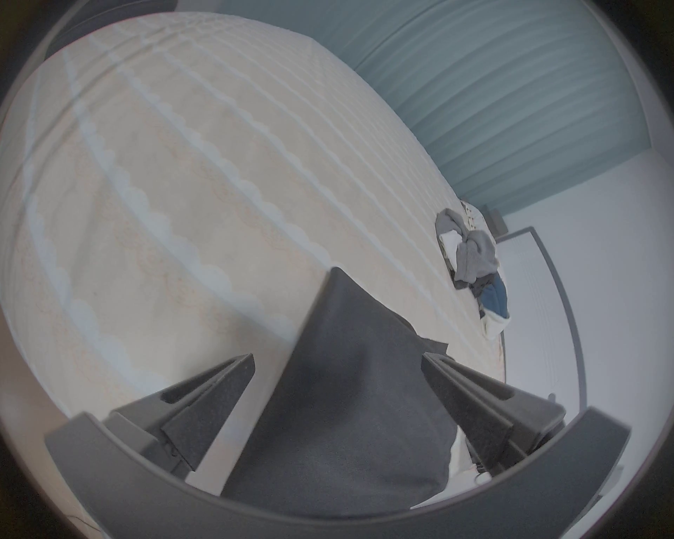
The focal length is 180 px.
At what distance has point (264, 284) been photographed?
5.10 inches

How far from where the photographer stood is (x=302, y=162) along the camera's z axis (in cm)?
19.4

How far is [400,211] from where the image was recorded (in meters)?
0.32

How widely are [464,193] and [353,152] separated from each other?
62.30 inches

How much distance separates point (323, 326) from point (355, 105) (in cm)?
57.0

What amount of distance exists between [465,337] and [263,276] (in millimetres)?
477

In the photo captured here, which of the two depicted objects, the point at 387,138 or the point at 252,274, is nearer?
the point at 252,274

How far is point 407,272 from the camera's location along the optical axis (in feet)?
0.87

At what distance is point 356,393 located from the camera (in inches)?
5.32

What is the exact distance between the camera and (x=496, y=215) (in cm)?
123.3

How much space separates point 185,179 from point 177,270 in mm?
74

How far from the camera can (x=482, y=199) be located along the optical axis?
1284 millimetres

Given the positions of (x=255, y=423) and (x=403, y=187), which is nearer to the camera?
(x=255, y=423)

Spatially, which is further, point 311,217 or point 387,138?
point 387,138

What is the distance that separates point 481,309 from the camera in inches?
21.39

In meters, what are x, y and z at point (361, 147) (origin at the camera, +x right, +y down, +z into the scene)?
(0.050, -0.233, 0.309)

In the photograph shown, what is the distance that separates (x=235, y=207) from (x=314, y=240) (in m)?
0.07

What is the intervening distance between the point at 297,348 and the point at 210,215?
11.8 cm

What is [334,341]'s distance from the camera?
139 mm

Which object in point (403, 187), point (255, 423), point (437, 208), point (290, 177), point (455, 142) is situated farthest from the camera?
point (455, 142)

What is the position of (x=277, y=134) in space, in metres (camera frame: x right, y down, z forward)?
(-0.068, -0.162, 0.182)

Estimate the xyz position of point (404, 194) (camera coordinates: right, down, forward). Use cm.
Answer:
(14.9, -16.1, 36.2)

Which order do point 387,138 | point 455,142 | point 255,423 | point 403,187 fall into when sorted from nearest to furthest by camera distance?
1. point 255,423
2. point 403,187
3. point 387,138
4. point 455,142
